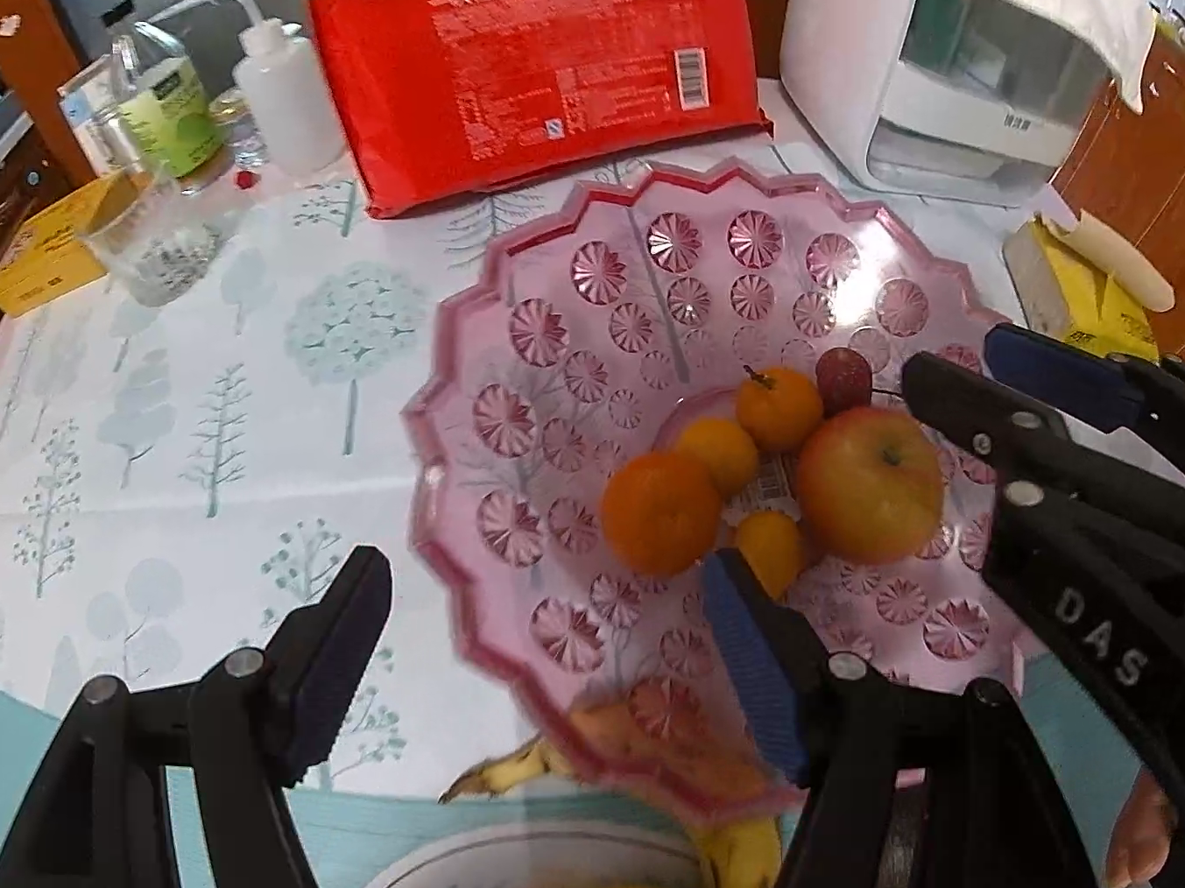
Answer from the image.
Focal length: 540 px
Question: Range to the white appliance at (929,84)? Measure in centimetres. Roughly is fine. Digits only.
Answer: 21

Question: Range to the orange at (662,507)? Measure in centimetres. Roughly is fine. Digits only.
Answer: 19

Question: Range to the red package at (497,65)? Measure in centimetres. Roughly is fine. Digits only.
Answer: 25

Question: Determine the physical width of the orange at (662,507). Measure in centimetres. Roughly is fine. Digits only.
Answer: 4

